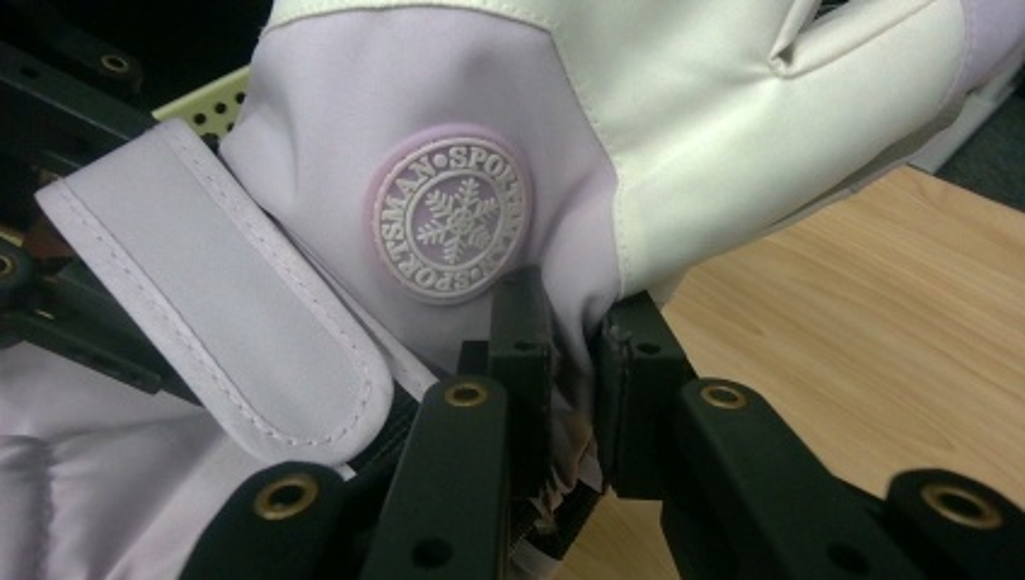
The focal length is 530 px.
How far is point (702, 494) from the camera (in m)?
0.065
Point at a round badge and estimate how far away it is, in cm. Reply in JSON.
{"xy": [450, 218], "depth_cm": 8.4}
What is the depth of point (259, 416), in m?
0.072
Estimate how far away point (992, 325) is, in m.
0.291
